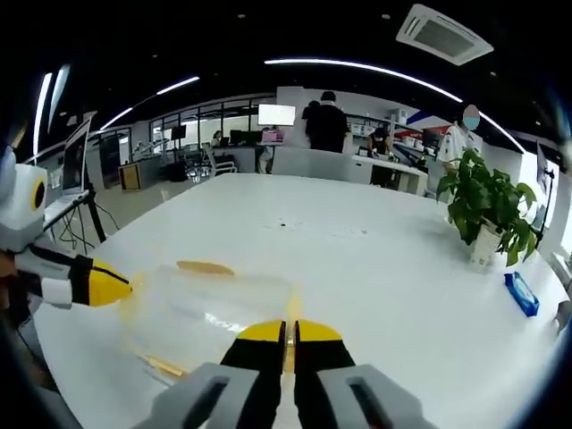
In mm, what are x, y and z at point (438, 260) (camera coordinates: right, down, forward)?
(369, 78, 345)

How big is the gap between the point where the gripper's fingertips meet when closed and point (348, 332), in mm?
134

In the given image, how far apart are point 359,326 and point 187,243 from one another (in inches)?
14.79

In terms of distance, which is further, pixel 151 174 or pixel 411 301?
pixel 151 174

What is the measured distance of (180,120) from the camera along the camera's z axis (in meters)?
3.99

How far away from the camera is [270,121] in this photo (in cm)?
230.2

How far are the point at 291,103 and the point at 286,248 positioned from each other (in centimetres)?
415.8

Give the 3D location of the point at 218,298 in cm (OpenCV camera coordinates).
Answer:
(-10.1, 10.3, 25.1)

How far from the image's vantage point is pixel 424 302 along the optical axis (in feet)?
0.79

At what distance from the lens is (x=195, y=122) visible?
4027 millimetres

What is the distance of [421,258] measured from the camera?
1.166 ft

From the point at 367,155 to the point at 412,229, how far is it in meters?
3.49

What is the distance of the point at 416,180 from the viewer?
2.24 m

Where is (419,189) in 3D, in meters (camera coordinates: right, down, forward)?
(1.893, -0.552, 2.161)

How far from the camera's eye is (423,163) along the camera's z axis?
107.16 inches

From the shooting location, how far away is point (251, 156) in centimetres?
353.2

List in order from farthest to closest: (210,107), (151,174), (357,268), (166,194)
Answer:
(210,107) → (151,174) → (166,194) → (357,268)

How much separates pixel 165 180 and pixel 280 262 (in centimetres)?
464.8

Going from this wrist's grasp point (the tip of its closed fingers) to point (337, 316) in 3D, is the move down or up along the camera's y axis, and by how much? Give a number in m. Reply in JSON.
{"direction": "down", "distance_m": 0.067}

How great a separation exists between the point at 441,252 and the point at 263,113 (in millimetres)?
2575

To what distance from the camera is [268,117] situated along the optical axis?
226.8cm

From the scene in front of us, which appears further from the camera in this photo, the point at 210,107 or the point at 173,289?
the point at 210,107

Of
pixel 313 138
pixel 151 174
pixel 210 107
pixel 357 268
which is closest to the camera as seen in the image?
pixel 357 268

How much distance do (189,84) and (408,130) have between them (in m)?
5.17

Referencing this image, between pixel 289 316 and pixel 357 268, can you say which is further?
pixel 357 268

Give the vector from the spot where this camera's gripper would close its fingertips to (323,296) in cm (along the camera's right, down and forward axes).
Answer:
(4.4, 4.8, 14.2)

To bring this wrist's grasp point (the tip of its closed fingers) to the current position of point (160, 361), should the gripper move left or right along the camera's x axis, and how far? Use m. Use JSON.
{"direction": "left", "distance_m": 0.162}
